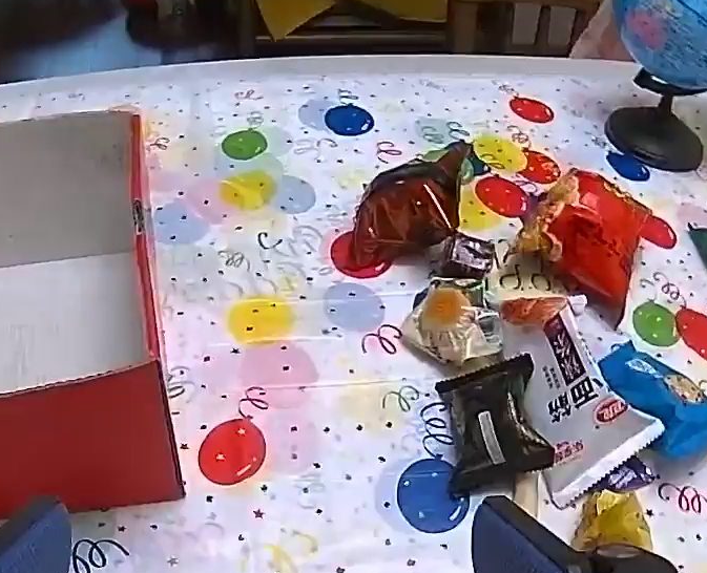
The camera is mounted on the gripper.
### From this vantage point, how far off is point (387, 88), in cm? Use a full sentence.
The estimated depth of point (387, 88) from the camera is 71.1 cm.

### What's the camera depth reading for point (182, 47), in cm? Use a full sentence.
The camera is separated from point (182, 47) by 236.9 cm.

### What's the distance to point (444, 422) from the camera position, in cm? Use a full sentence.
From the viewpoint of this photo, point (444, 422) is 42.8 cm away.

